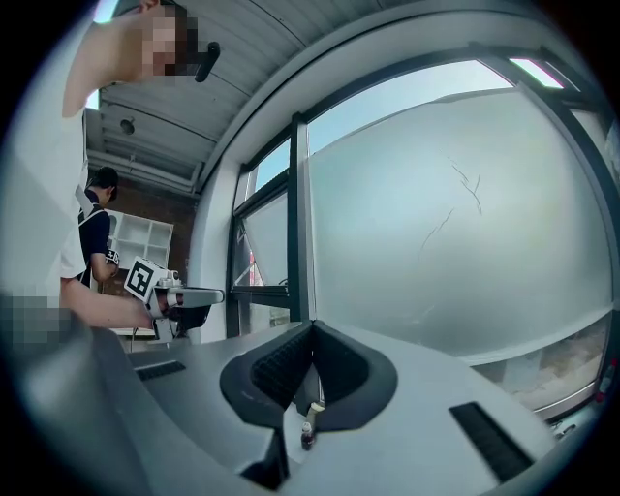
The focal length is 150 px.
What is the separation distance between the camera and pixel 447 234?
0.447m

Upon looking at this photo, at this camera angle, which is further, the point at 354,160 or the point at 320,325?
the point at 354,160

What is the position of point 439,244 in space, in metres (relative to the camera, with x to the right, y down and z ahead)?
(0.488, -0.006, 0.463)

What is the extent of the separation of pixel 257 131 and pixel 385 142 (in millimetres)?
1303

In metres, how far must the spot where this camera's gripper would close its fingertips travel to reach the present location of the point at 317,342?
0.023

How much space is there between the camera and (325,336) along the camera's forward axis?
89mm

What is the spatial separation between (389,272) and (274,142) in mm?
1648

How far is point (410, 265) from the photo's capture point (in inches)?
20.56

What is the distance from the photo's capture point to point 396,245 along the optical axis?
570 millimetres

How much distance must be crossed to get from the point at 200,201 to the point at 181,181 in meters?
0.433

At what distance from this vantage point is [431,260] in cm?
47.4

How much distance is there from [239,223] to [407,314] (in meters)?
1.609

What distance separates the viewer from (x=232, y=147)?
1386mm

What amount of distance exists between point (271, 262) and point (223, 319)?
0.766 metres

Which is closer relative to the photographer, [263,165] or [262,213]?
[262,213]

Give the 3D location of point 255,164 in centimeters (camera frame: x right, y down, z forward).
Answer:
(-71.6, -102.2, 161.8)

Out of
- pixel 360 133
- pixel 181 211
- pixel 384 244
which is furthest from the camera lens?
pixel 181 211

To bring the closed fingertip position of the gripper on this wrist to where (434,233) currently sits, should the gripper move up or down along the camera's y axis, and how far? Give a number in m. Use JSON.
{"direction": "up", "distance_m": 0.102}

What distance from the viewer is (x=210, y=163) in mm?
1643

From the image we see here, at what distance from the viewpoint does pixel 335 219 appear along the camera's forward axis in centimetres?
78.3

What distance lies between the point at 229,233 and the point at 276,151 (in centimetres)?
103.1

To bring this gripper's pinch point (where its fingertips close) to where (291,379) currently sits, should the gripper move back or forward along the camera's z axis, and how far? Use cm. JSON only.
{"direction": "back", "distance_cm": 3.2}

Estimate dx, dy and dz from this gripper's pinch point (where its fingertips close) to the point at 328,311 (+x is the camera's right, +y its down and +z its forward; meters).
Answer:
(0.089, 0.282, 0.607)

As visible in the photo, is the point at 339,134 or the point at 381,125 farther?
the point at 339,134

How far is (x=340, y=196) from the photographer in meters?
0.787

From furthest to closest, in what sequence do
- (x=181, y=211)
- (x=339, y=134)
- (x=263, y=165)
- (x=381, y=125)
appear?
(x=181, y=211) > (x=263, y=165) > (x=339, y=134) > (x=381, y=125)

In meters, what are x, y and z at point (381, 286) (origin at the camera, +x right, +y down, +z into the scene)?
(0.292, 0.171, 0.582)
